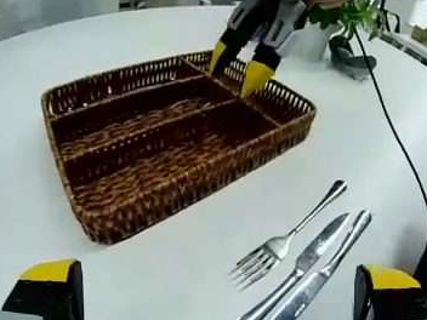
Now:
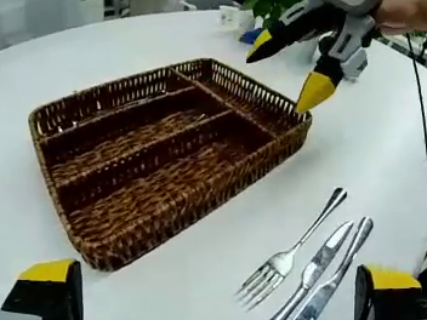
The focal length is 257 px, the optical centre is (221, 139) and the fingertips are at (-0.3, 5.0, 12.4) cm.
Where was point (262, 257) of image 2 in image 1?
[258, 241]
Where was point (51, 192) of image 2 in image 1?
[58, 165]
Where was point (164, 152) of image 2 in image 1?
[170, 135]
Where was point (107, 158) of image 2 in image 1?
[114, 137]
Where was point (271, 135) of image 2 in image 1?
[274, 124]
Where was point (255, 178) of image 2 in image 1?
[256, 165]
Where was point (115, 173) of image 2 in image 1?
[121, 153]
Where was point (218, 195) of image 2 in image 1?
[219, 178]
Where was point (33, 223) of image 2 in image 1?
[39, 199]
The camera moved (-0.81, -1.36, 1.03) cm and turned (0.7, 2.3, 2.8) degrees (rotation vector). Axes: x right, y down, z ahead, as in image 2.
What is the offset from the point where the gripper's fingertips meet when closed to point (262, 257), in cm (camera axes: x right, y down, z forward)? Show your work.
Same point in image 1: (258, 241)
Lens distortion: too large to triangulate
Depth ≈ 23.6 cm
Right of the camera ≈ 4.1 cm
Down from the camera ≈ 11.8 cm
Offset = (right, down, depth) - fingertips = (4.1, 11.8, 23.6) - (-0.3, 5.0, 12.4) = (4.4, 6.8, 11.2) cm
Between the fingers? no
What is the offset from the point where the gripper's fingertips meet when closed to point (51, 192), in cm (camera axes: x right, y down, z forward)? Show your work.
Same point in image 1: (58, 165)
Lens distortion: too large to triangulate
Depth ≈ 19.8 cm
Right of the camera ≈ -15.9 cm
Down from the camera ≈ 4.9 cm
Offset = (right, down, depth) - fingertips = (-15.9, 4.9, 19.8) - (-0.3, 5.0, 12.4) = (-15.6, -0.1, 7.4) cm
Between the fingers? no
